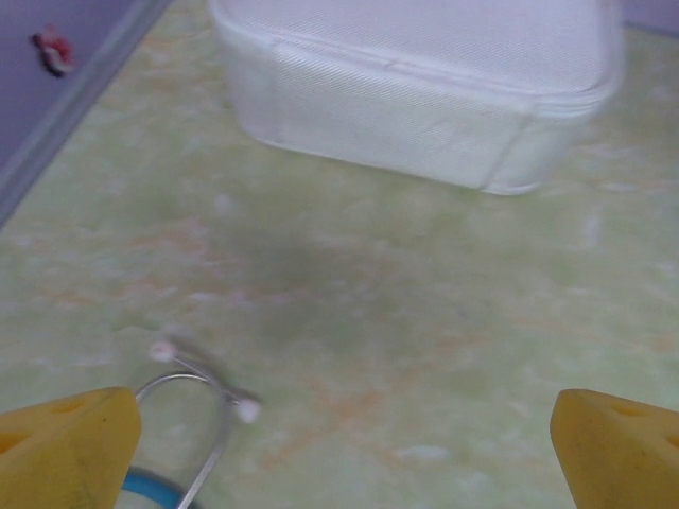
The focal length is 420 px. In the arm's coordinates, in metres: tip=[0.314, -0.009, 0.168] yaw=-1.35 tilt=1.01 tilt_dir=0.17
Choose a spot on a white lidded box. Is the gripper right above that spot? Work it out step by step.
White lidded box: pixel (424, 97)
Spot straight below the gripper: (323, 440)
Offset right in the image ~ 0.051 m
Offset up in the image ~ 0.179 m
Image right, in the arm's axes = (cos(yaw), sin(yaw)) = (cos(-1.35), sin(-1.35)) = (0.219, -0.976)
Image up, in the arm's axes = (-sin(yaw), cos(yaw)) = (0.976, 0.219)
Move = offset right * image right + offset up * image up = 0.051 * (0.219, -0.976) + 0.179 * (0.976, 0.219) = (0.186, -0.011) m
Goal = tip + move = (0.314, -0.009) + (0.186, -0.011) = (0.500, -0.020) m
Length of the move = sqrt(0.186**2 + (-0.011)**2) = 0.186 m
Lined up (within 0.02 m)? 0.186 >= 0.02, so no
